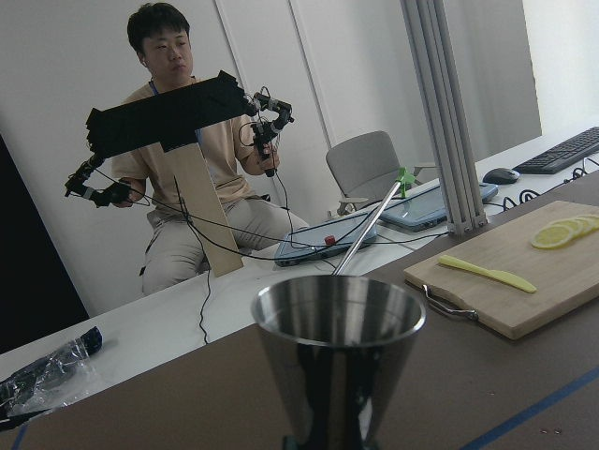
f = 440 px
- Estimate the camera's range to the surface at (375, 243). Give it in centimetres. Use a full sentence.
- The surface at (375, 243) has a depth from the camera of 117.2 centimeters.
- whats closer to the camera the surface at (239, 255) or the surface at (454, 266)
Use a full sentence.
- Comparing the surface at (239, 255) with the surface at (454, 266), the nearer to the camera is the surface at (454, 266).
- Determine whether the surface at (92, 227) or the surface at (310, 389) is closer to the camera. Use a full sentence.
- Of the surface at (92, 227) and the surface at (310, 389), the lower depth value goes to the surface at (310, 389).
- Which is closest to the camera between the surface at (215, 117) and the surface at (556, 382)? Use a full sentence.
- Between the surface at (215, 117) and the surface at (556, 382), the one closer to the camera is the surface at (556, 382).
